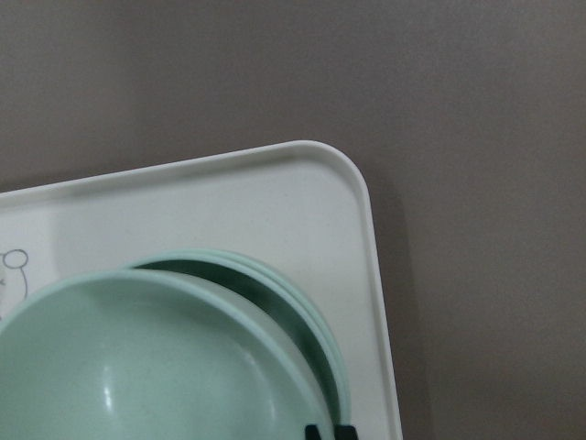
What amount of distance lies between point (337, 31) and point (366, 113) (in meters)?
0.045

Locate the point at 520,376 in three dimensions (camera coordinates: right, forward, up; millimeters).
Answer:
(116, 217, -81)

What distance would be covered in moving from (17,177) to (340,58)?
210 millimetres

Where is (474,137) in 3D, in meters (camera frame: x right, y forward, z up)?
(0.090, 0.211, 0.041)

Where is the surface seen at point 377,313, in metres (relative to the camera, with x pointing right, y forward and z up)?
(0.043, 0.220, -0.049)

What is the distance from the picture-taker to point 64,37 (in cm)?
25.0

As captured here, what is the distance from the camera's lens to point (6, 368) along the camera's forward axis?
7.23 inches

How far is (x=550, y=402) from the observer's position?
8.45 inches

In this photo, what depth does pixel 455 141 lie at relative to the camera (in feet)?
0.699

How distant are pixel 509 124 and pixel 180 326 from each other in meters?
0.185

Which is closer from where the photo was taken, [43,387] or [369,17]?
[43,387]

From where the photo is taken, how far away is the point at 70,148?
0.256 metres

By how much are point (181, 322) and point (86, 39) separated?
0.176m

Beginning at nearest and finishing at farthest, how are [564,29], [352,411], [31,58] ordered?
1. [564,29]
2. [352,411]
3. [31,58]

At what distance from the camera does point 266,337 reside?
0.575 ft

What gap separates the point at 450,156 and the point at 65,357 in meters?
0.207

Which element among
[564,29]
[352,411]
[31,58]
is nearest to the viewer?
[564,29]

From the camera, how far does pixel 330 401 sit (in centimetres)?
22.2

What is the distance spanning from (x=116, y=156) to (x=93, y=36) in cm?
7.1

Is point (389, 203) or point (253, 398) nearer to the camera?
point (253, 398)

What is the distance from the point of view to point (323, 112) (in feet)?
0.736

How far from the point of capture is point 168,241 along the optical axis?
0.809ft
